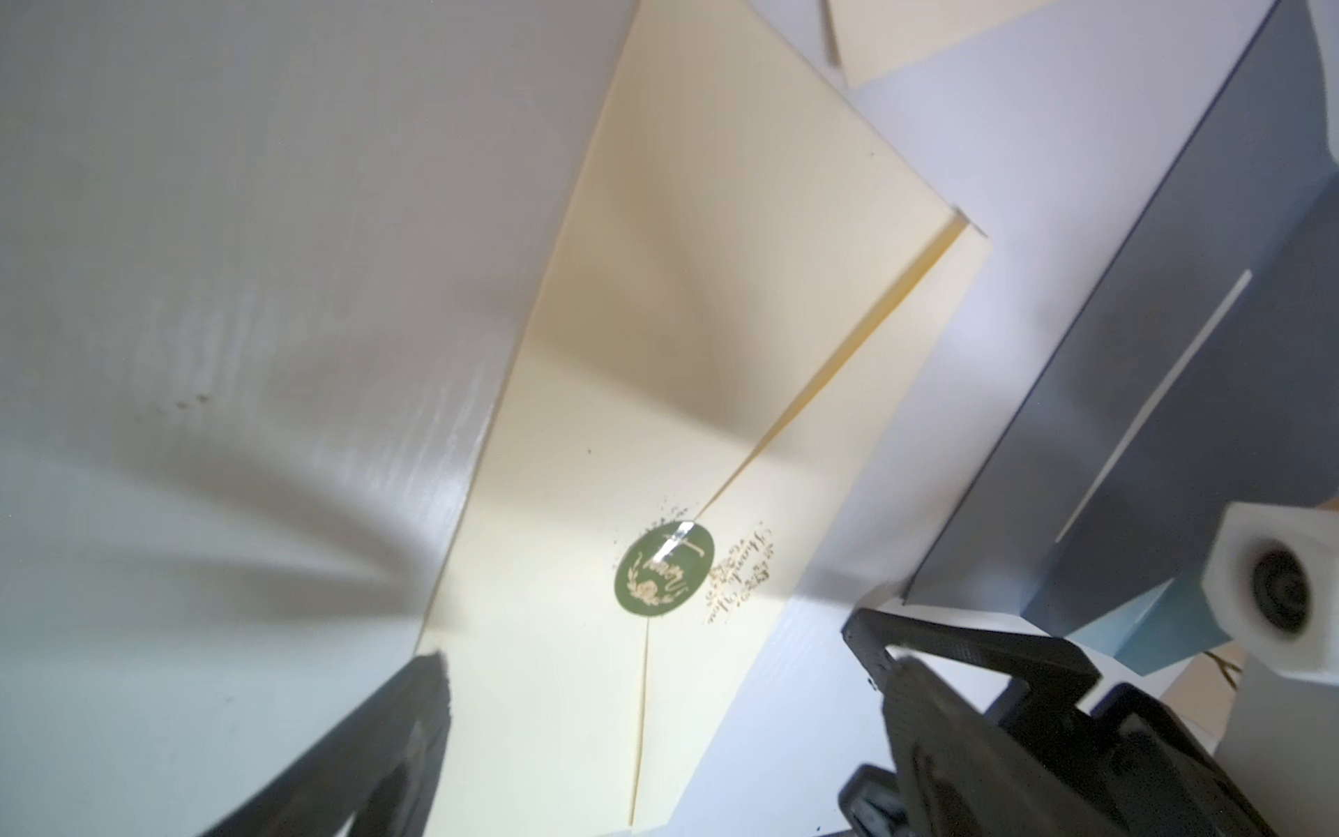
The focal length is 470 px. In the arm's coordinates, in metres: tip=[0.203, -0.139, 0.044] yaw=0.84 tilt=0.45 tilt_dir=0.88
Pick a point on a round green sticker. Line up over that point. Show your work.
Round green sticker: at (667, 562)
Spot straight below the gripper: (612, 569)
Gap right in the picture ≈ 0.015 m
Gap up in the picture ≈ -0.002 m
Picture right, in the arm's axes = (cos(yaw), sin(yaw)) = (cos(0.84), sin(0.84)) = (0.667, 0.745)
Picture up, in the arm's axes = (-sin(yaw), cos(yaw)) = (-0.745, 0.667)
Move = gap right * picture right + gap up * picture up = 0.015 * (0.667, 0.745) + (-0.002) * (-0.745, 0.667) = (0.011, 0.010) m
Target = tip + move = (0.203, -0.139) + (0.011, 0.010) = (0.214, -0.129) m
Distance to move = sqrt(0.011^2 + 0.010^2) = 0.015 m
Lined up before moving (within 0.02 m)? 0.015 < 0.02, so yes
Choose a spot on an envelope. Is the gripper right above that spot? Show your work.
Envelope: at (764, 266)
Spot straight below the gripper: (612, 569)
Gap right in the picture ≈ 0.039 m
Gap up in the picture ≈ 0.070 m
Picture right, in the arm's axes = (cos(yaw), sin(yaw)) = (cos(0.84), sin(0.84)) = (0.667, 0.745)
Picture up, in the arm's axes = (-sin(yaw), cos(yaw)) = (-0.745, 0.667)
Move = gap right * picture right + gap up * picture up = 0.039 * (0.667, 0.745) + 0.070 * (-0.745, 0.667) = (-0.026, 0.076) m
Target = tip + move = (0.203, -0.139) + (-0.026, 0.076) = (0.177, -0.063) m
Distance to move = sqrt((-0.026)^2 + 0.076^2) = 0.080 m
Lined up (within 0.02 m)? 0.080 >= 0.02, so no
